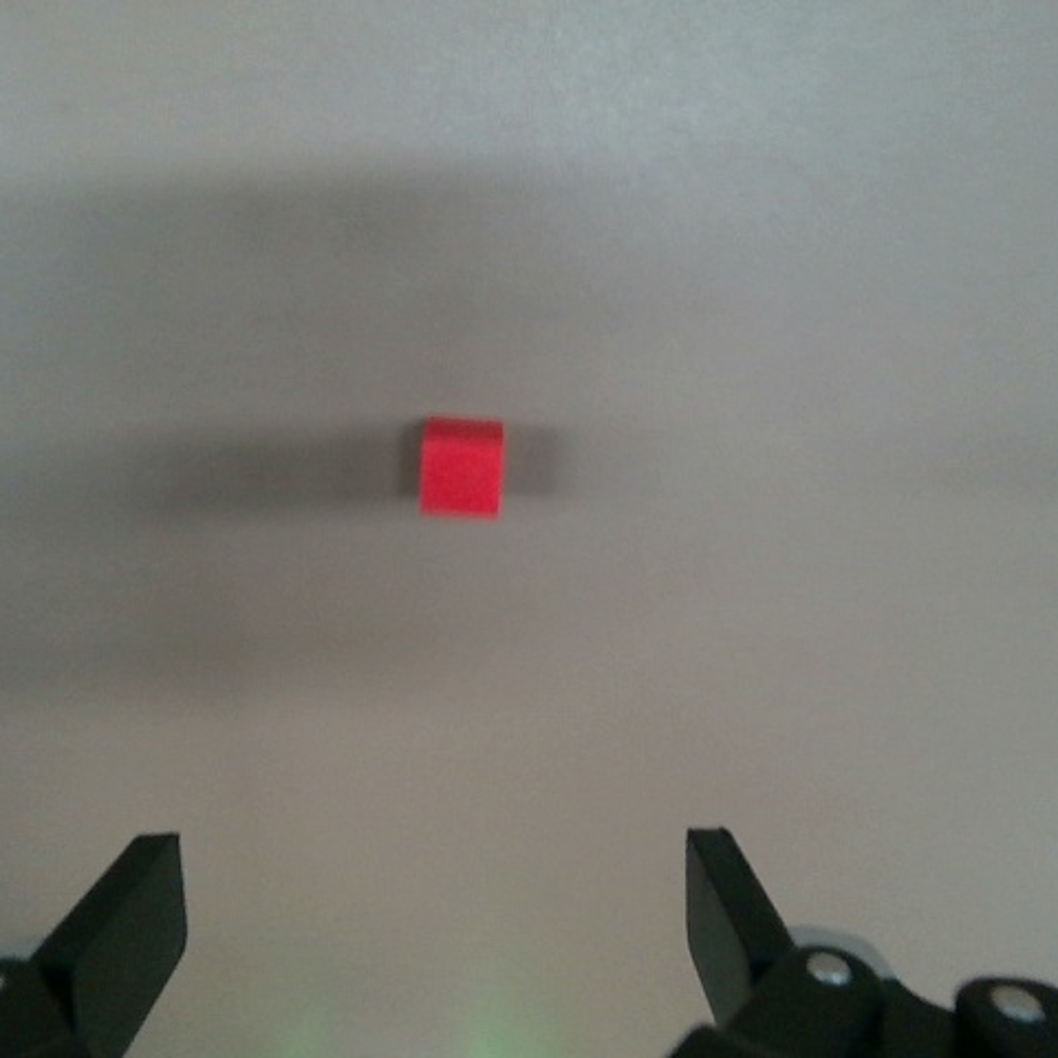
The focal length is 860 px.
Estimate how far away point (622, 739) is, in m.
0.472
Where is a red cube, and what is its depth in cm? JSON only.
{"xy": [466, 450], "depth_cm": 37.6}
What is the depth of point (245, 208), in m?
0.359
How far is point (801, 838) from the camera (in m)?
0.501
